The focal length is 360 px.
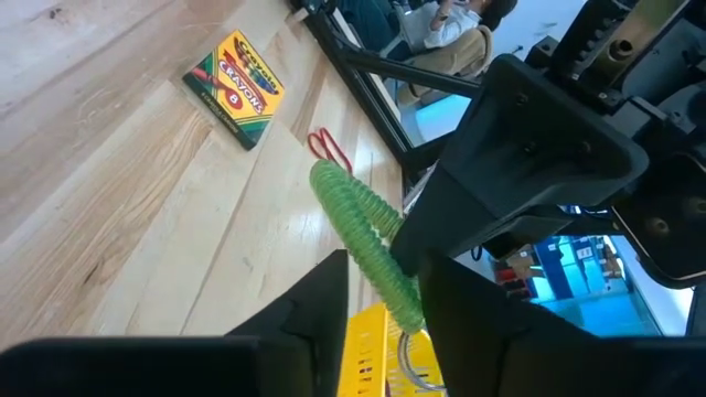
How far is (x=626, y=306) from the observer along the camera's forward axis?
14.183ft

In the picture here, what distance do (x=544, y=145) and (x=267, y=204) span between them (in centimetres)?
22.0

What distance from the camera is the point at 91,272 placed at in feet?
0.54

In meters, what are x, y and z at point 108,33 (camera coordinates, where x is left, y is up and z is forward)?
(0.152, 0.104, 0.217)

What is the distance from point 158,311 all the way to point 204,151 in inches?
4.54

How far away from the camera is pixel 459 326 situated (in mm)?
76

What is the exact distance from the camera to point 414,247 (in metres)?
0.12

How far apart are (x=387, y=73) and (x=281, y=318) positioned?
0.54m

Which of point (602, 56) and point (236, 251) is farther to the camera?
point (236, 251)

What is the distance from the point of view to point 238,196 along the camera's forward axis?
0.880 feet

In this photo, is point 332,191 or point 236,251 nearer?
point 332,191

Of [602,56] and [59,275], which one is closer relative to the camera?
[602,56]

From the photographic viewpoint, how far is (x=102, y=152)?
0.19 meters

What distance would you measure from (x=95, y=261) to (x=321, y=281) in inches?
5.74

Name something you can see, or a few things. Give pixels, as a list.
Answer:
- green coiled band [359, 225]

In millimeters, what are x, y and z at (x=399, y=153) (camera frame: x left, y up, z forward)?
(-80, 86, 641)

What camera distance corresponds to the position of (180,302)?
0.650 feet

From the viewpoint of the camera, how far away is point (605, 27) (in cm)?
11.0
